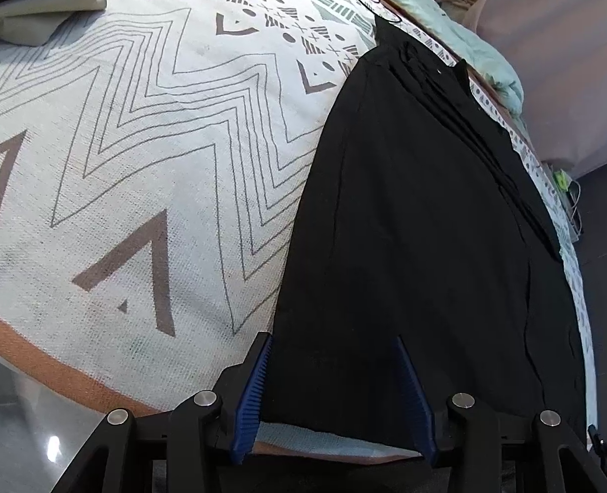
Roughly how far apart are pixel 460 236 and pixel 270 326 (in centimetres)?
17.7

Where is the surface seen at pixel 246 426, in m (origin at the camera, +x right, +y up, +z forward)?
(-0.017, -0.049, 0.072)

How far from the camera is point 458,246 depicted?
0.213m

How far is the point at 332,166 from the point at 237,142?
5.4 centimetres

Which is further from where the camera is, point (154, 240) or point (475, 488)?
point (154, 240)

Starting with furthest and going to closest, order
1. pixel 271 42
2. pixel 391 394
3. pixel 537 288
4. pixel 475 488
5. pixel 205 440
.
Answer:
pixel 537 288 > pixel 271 42 > pixel 391 394 > pixel 205 440 > pixel 475 488

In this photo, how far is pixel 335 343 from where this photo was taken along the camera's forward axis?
0.405 ft

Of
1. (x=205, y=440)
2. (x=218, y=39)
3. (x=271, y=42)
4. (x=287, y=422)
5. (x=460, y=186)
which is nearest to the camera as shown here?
(x=205, y=440)

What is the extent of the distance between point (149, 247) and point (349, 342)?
0.297 feet

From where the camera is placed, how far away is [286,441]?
0.102 metres

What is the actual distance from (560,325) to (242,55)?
20.61 inches

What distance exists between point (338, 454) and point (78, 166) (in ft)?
0.535

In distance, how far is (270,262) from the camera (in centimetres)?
13.3

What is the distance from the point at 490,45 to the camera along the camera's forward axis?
1.031 m

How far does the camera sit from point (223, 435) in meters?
0.065

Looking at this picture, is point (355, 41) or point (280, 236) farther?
point (355, 41)

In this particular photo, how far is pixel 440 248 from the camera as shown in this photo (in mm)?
194

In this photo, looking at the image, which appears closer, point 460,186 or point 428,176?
point 428,176

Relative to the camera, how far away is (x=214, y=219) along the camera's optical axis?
0.126 metres

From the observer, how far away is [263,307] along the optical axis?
12.1 cm

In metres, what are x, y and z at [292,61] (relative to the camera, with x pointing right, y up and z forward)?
(-0.012, 0.150, 0.216)

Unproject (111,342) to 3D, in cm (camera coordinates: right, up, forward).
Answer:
(-6.4, -3.0, 8.3)

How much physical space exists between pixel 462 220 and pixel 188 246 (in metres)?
0.219
